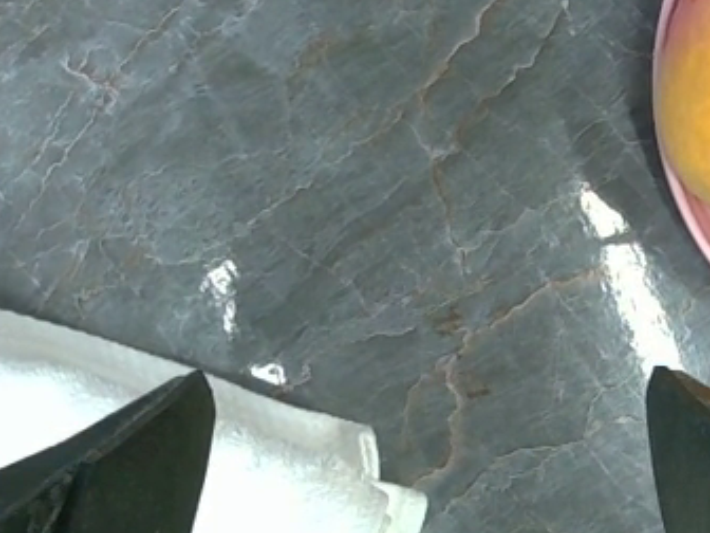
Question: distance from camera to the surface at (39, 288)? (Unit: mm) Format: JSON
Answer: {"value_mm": 292}

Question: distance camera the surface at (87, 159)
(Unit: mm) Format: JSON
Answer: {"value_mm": 290}

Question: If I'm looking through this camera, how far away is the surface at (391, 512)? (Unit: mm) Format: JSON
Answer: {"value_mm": 273}

